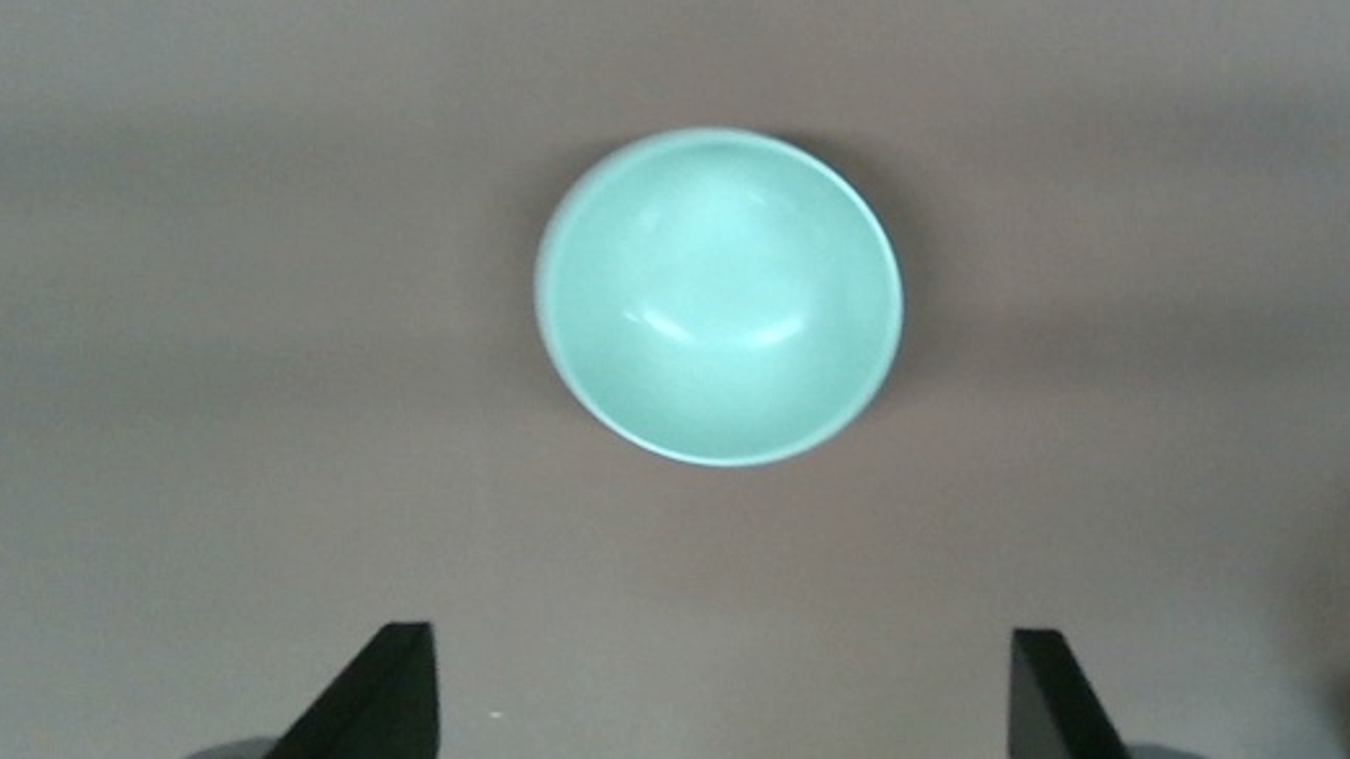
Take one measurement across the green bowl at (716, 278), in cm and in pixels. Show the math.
Actual size ≈ 14.3 cm
Opposite edges: (537, 297), (900, 297)
Apparent size = 900 - 537 = 363 px
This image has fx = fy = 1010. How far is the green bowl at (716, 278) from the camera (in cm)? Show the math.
Distance = focal length × actual size / apparent size = 1010 × 14.3 / 363 = 39.8 cm
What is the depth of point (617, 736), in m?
0.523
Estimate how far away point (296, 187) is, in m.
0.416
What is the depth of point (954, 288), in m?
0.432
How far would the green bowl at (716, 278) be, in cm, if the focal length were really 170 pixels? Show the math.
Distance = focal length × actual size / apparent size = 170 × 14.3 / 363 = 6.7 cm
